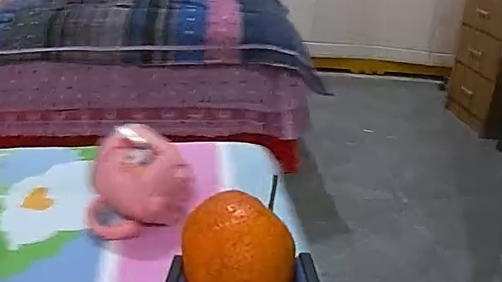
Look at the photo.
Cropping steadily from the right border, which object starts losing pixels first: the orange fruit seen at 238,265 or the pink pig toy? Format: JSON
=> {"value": "the orange fruit"}
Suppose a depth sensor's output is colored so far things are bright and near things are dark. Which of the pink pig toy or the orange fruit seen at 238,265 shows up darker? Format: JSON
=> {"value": "the orange fruit"}
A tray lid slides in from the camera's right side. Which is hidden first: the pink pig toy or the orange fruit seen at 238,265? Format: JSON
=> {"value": "the orange fruit"}
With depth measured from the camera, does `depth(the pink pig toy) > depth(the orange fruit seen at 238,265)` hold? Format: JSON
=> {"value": "yes"}
